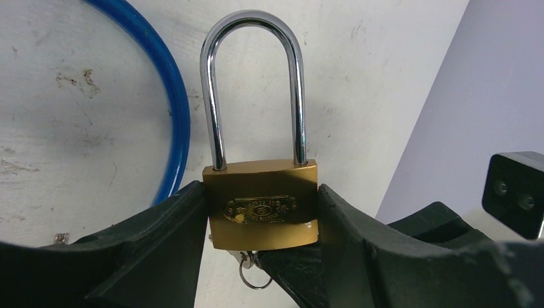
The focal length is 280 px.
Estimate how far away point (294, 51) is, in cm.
12.4
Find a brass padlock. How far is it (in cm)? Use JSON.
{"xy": [261, 192], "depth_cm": 13.7}
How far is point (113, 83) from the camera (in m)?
0.164
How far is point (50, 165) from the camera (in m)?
0.159
